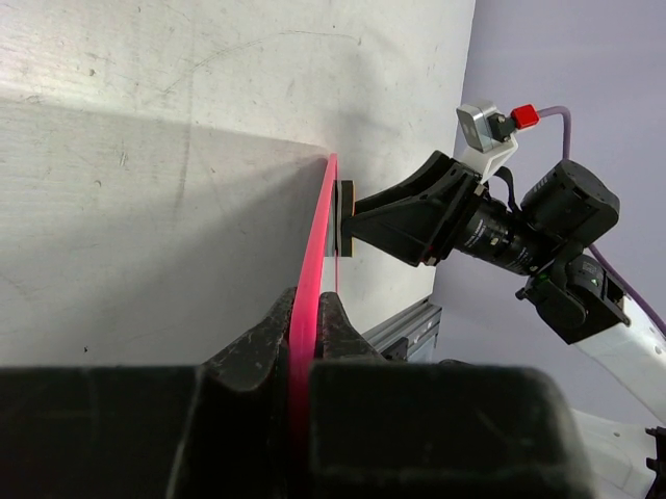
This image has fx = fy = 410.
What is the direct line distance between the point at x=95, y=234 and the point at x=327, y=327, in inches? 6.9 in
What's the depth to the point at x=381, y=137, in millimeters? 492 mm
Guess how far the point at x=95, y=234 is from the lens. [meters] 0.222 m
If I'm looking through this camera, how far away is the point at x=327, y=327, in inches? 4.1 in
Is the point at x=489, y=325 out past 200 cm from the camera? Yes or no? no
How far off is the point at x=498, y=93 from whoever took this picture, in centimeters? 74.6 cm
